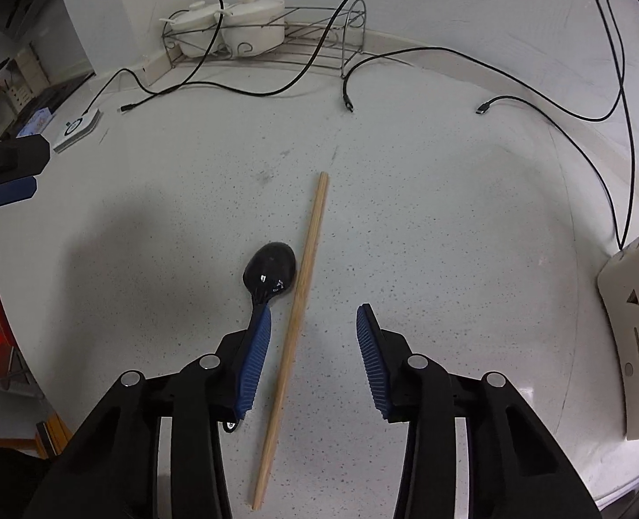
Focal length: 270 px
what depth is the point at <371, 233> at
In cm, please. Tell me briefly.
Along the camera's viewing axis, the point at <371, 233> is 18.5 cm out.

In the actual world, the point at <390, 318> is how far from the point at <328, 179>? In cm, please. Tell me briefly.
The point at <328, 179> lies at a distance from the point at <390, 318> of about 11.4 cm.

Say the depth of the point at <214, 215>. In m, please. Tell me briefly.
The depth of the point at <214, 215> is 0.195 m.

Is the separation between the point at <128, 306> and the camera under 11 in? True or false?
true

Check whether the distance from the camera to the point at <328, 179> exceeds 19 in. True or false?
false

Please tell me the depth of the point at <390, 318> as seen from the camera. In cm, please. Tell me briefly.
Relative to the camera, the point at <390, 318> sits at a depth of 16.0 cm.

